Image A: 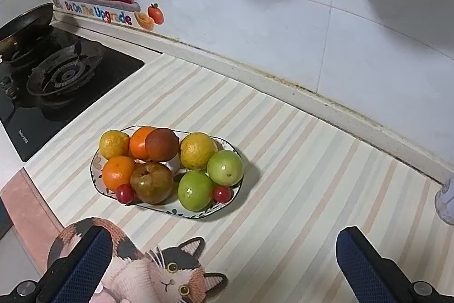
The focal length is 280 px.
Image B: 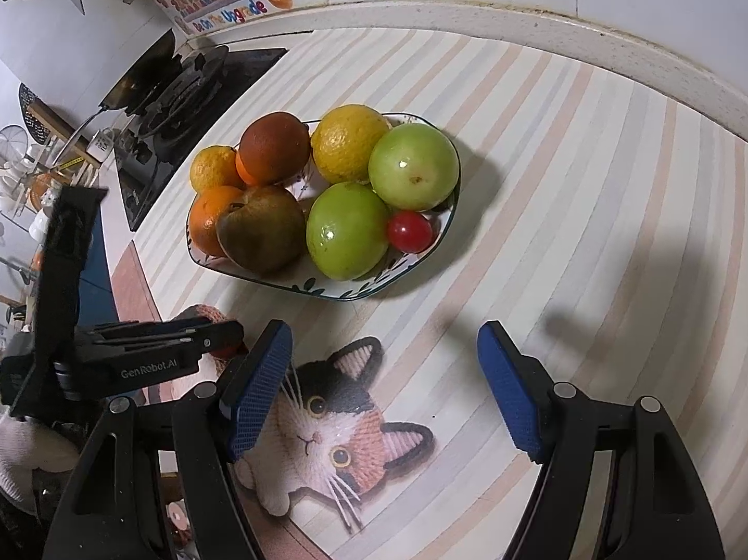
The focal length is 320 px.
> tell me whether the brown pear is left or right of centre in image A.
left
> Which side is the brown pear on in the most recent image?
left
